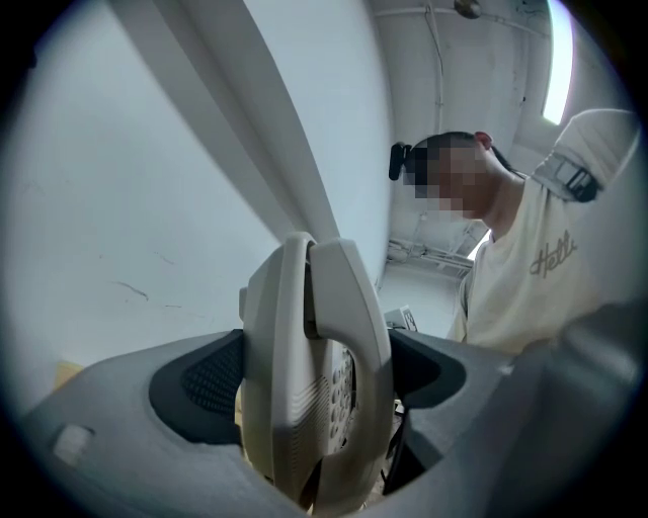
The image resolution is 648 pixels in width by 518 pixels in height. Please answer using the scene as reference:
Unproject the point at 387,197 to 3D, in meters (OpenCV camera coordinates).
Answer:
(0.730, -0.681, 1.609)

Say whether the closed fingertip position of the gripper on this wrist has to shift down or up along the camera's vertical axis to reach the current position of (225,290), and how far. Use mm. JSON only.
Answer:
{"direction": "down", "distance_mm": 50}

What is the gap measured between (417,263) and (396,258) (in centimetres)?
55.8

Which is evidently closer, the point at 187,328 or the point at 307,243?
the point at 307,243

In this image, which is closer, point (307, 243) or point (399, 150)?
point (307, 243)

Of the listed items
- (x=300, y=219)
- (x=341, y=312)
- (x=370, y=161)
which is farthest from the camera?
(x=370, y=161)

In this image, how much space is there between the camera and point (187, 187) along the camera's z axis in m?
0.27

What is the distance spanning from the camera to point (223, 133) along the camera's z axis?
11.30 inches

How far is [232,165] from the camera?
343mm

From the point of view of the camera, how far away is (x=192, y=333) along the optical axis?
33.5 cm

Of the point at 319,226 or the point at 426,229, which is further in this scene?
the point at 426,229

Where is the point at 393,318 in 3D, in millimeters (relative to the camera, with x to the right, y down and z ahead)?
(116, 101, 231)

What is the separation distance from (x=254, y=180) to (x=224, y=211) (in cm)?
13.7

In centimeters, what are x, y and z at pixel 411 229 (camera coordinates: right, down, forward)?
(158.6, -50.7, 250.7)

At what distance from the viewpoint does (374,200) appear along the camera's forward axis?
42.62 inches

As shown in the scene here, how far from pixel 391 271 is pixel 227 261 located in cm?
377.4

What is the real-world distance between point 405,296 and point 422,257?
3.360 feet

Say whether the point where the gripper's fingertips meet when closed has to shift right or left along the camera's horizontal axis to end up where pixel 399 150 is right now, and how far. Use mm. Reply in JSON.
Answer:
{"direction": "right", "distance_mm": 171}

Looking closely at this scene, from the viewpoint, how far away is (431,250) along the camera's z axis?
2.65 m

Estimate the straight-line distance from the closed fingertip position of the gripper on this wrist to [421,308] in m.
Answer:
3.94

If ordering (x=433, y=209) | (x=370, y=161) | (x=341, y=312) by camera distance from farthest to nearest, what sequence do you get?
(x=433, y=209) > (x=370, y=161) > (x=341, y=312)

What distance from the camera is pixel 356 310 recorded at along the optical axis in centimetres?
6.6

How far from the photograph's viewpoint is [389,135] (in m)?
1.20

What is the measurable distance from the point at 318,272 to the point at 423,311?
399.9 cm

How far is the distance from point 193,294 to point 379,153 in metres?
1.32

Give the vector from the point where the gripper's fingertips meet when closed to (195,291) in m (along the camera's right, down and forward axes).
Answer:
(-0.349, 0.040, 0.226)

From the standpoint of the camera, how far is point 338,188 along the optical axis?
0.53m
